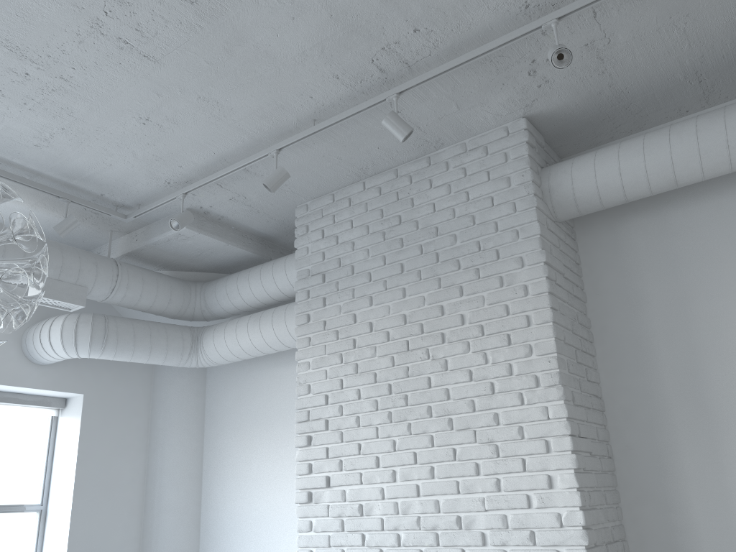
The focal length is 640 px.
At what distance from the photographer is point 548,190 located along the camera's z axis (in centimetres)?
335

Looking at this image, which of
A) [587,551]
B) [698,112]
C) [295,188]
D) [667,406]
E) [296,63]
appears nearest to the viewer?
[587,551]

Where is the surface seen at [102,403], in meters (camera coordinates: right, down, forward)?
(-2.02, 0.97, 4.85)

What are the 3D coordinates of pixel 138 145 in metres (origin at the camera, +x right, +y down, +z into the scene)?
(-1.28, -0.72, 3.54)

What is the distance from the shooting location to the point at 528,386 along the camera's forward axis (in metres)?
3.03

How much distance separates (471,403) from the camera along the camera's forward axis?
3.19m

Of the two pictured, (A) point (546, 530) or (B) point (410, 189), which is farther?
(B) point (410, 189)

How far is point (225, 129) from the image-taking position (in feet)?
11.2

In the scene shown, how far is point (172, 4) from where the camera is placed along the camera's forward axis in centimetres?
257

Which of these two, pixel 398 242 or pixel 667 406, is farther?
pixel 398 242

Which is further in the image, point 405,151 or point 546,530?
point 405,151

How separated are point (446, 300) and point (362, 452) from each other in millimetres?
951

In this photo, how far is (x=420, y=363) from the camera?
344 cm

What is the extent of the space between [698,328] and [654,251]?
0.47 meters

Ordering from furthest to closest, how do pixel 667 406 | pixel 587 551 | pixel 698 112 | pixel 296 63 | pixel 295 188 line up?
pixel 295 188, pixel 698 112, pixel 667 406, pixel 296 63, pixel 587 551

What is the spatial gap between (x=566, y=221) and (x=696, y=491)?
1.53m

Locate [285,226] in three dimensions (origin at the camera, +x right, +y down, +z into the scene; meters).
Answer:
(-0.60, -0.36, 4.64)

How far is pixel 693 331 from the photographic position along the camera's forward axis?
321cm

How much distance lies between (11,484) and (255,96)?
82.7 ft

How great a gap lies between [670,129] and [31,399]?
4520mm

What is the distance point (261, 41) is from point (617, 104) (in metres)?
1.88

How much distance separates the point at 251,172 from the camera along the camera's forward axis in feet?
12.7

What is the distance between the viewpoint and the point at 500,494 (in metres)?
2.99
